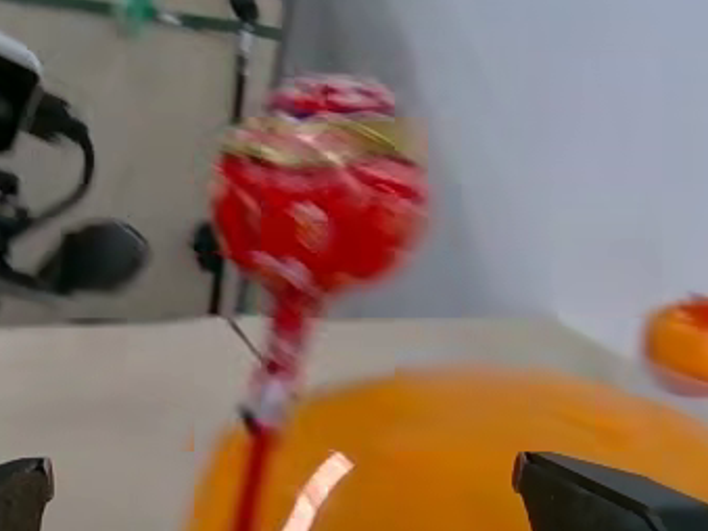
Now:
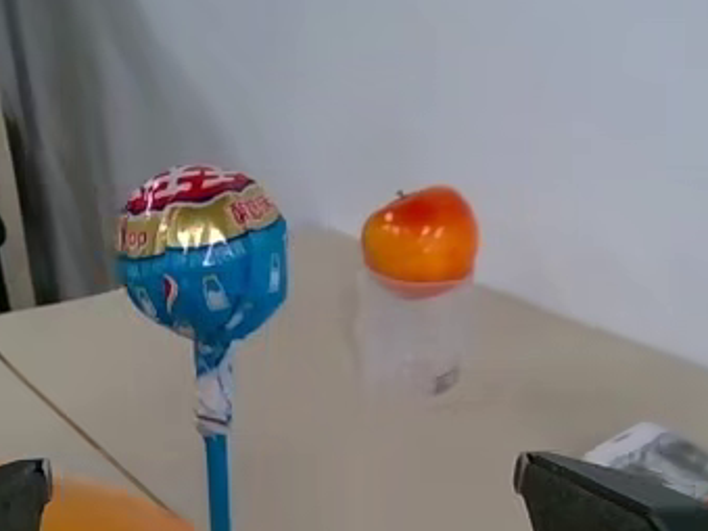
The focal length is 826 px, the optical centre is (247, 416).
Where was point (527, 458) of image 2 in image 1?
on the gripper
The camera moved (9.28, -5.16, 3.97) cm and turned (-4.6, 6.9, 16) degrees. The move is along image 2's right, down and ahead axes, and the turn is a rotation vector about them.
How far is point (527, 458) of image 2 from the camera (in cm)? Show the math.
Same point in image 1: it moves with the camera, so can't triangulate
Estimated depth ~ 10.3 cm
